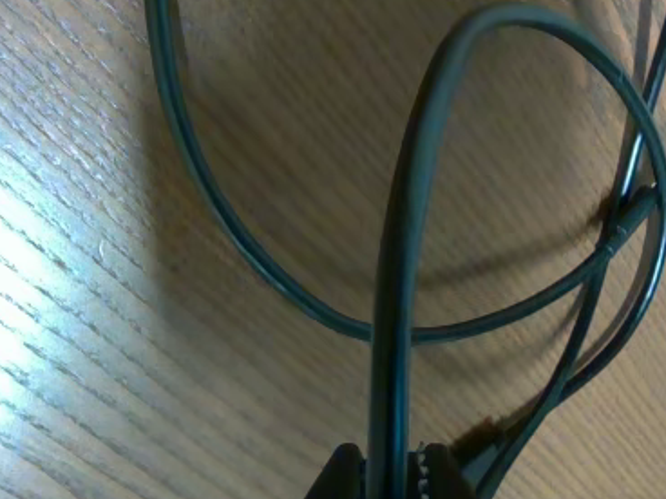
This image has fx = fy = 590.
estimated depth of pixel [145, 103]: 0.134m.
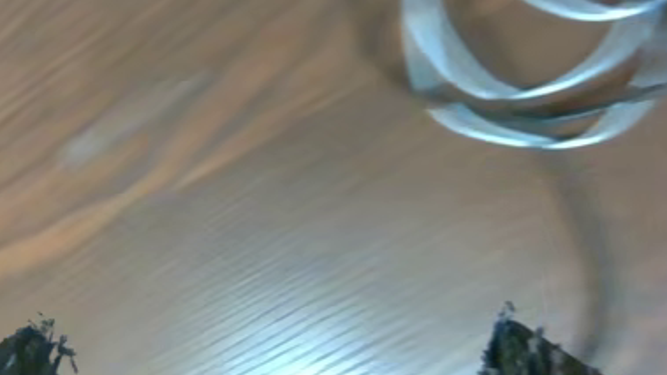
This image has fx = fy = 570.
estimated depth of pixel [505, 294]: 0.276m.
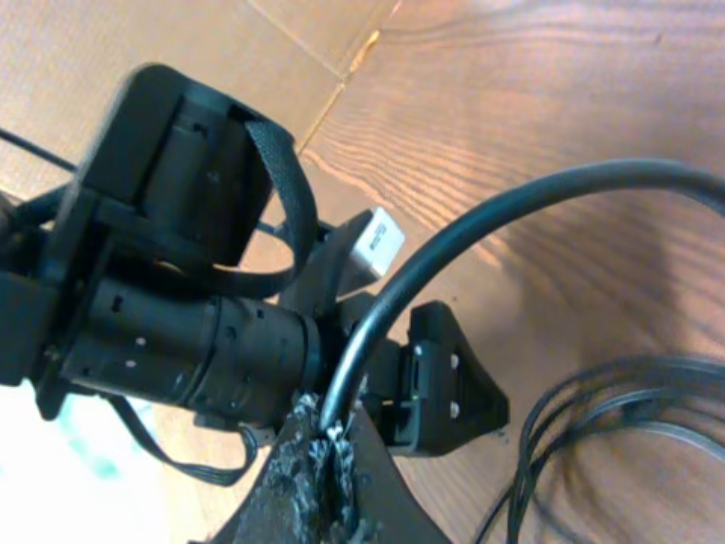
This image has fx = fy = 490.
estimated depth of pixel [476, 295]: 0.381m.
